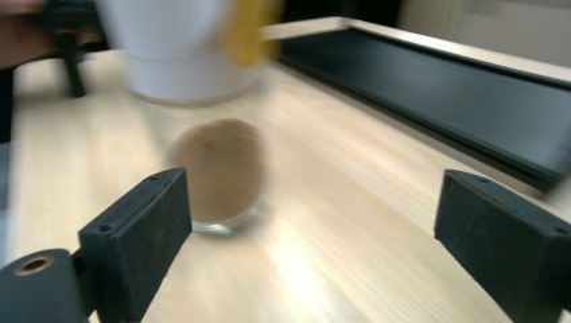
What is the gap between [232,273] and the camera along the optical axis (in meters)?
0.216

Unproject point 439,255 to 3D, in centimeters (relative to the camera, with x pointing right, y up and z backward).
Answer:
(11.4, -6.9, -21.5)

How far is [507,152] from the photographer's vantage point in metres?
0.290

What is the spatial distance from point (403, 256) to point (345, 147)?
14.2 cm

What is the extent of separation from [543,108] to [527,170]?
0.448 feet

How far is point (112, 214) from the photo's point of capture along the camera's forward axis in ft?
0.225

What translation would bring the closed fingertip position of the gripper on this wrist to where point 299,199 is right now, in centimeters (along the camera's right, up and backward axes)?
(0.4, -2.9, -15.8)

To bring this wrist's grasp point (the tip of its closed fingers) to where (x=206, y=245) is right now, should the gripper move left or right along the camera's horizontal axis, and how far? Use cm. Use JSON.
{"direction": "left", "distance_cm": 7.2}

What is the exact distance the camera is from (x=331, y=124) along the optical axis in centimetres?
36.6

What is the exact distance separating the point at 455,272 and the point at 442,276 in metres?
0.011

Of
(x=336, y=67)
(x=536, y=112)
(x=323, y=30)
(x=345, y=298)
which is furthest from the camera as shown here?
(x=323, y=30)

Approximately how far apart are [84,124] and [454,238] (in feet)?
1.503

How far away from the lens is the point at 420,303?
0.189 meters

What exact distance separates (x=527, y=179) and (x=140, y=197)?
1.072 ft

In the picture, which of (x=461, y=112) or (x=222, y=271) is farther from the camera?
(x=461, y=112)

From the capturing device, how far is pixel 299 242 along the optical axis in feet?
0.765

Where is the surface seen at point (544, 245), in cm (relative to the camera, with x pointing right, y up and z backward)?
(5.6, -1.8, -6.2)

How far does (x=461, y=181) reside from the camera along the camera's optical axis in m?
0.088

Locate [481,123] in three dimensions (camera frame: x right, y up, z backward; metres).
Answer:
(0.226, 0.044, -0.335)

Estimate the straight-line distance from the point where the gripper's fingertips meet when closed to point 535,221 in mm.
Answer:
67

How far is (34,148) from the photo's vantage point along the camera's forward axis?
1.182 ft

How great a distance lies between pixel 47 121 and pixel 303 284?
435mm

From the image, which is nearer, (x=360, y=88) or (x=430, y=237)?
(x=430, y=237)

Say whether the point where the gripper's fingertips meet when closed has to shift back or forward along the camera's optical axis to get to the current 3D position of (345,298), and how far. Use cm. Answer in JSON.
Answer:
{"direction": "forward", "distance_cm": 8.4}

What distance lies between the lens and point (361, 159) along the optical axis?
308 millimetres

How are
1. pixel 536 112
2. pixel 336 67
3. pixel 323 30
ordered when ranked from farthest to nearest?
1. pixel 323 30
2. pixel 336 67
3. pixel 536 112

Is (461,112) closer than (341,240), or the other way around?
(341,240)
